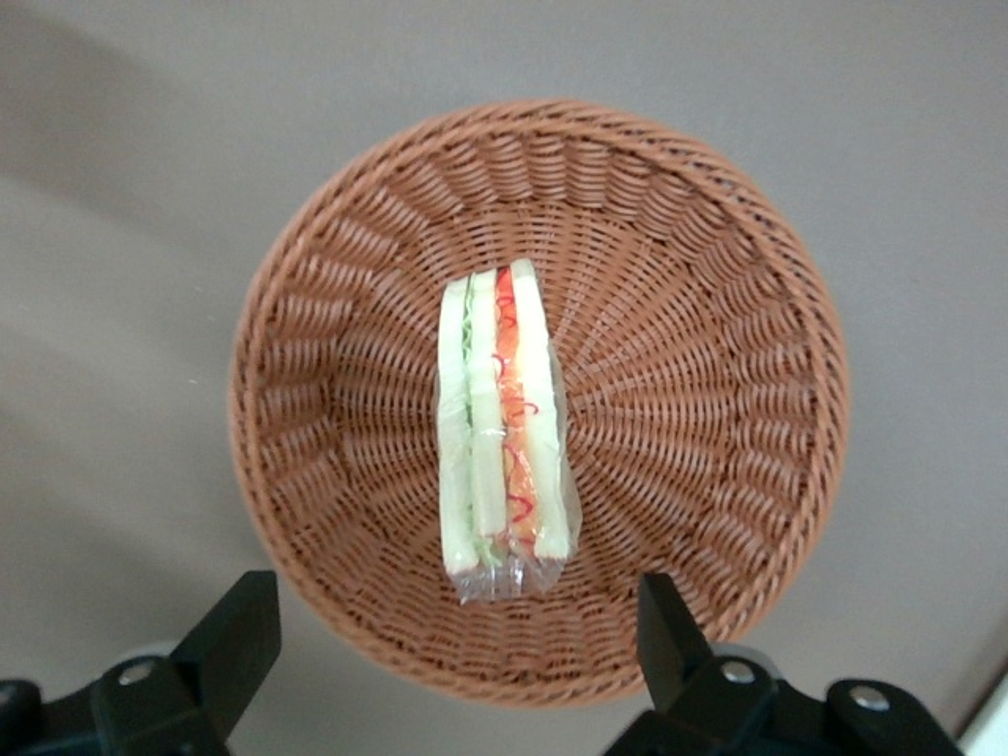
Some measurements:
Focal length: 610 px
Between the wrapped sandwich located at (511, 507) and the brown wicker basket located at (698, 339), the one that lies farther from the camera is the brown wicker basket.
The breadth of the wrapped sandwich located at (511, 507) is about 2.0 inches.
